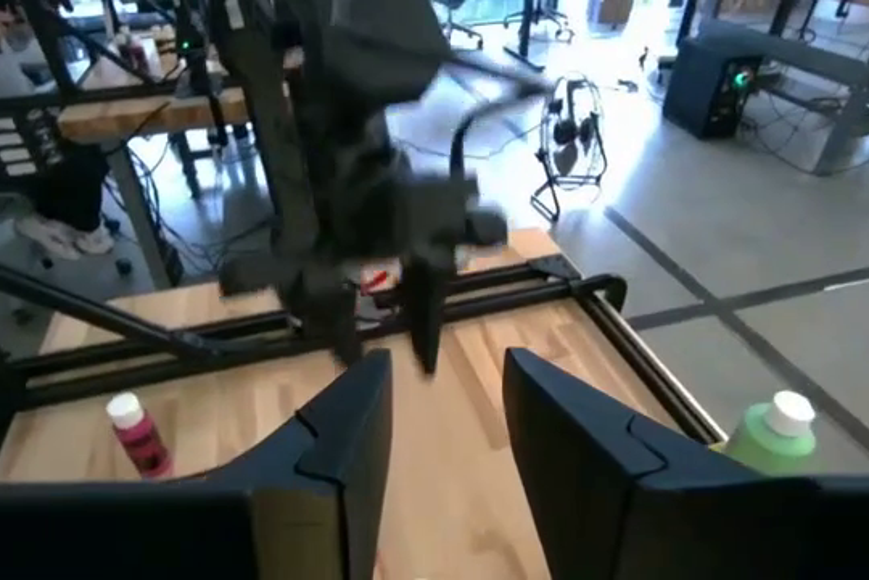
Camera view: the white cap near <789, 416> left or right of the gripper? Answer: right
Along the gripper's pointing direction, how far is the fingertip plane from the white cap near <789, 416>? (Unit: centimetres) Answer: 23.1
